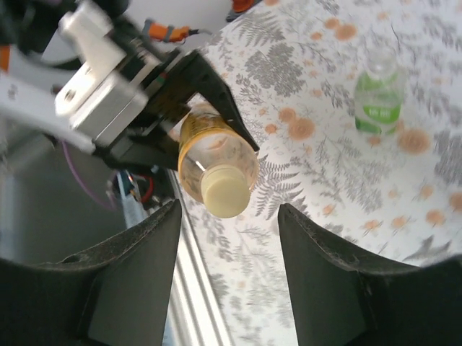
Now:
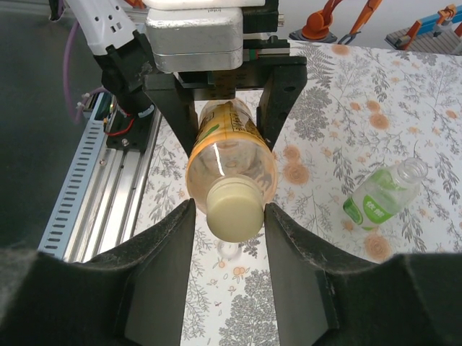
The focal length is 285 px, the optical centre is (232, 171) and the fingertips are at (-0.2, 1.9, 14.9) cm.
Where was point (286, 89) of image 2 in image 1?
[204, 80]
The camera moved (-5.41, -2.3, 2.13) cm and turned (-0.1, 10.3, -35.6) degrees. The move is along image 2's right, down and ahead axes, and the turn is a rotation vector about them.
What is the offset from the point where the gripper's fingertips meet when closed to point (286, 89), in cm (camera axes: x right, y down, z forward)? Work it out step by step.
Match in image 1: (204, 80)
Lens distortion: small
Corrected for the turn = (204, 80) rotated by (0.1, -10.3, 35.6) degrees = (214, 63)
Shift in x = 214 - 286 = -72 px
Pixels from centre = 214 - 232 = -18 px
Depth = (focal length · move right - pixels from centre · move ahead) / shift = (285 · (-5.41) - (-18) · 2.13) / (-72) = (-1541.85 - (-38.34)) / (-72) = -1503.51 / (-72) = 20.9 cm
Right of the camera = (x - centre x) · depth / focal length = (286 - 232) · 20.9 / 285 = 4.0 cm
Down from the camera = (y - centre y) · depth / focal length = (89 - 171) · 20.9 / 285 = -6.0 cm
Offset = (right, down, depth) - fingertips = (4.0, -6.0, 20.9) - (-0.2, 1.9, 14.9) = (4.2, -7.9, 6.0) cm
Between the fingers? no
